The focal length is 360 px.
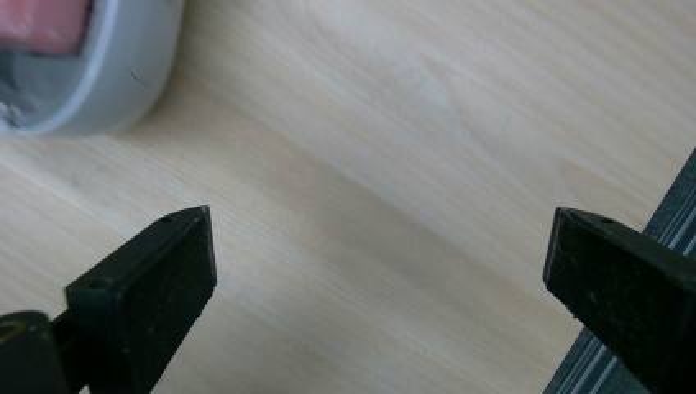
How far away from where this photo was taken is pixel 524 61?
180 millimetres

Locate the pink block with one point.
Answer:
[40, 22]

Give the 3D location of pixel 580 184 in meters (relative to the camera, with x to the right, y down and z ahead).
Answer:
(0.121, -0.006, 0.184)

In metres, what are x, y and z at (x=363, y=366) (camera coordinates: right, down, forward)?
(0.008, 0.086, 0.179)

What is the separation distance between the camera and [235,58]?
171 mm

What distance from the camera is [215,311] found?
17.4cm

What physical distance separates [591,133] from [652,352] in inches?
5.93

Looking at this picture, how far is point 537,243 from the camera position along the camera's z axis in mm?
184

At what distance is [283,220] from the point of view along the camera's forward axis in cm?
17.5

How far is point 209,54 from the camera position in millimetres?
170

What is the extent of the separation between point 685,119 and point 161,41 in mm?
251

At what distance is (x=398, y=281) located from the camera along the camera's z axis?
17.9cm

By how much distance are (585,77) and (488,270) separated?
111 mm

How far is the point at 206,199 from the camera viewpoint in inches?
6.76
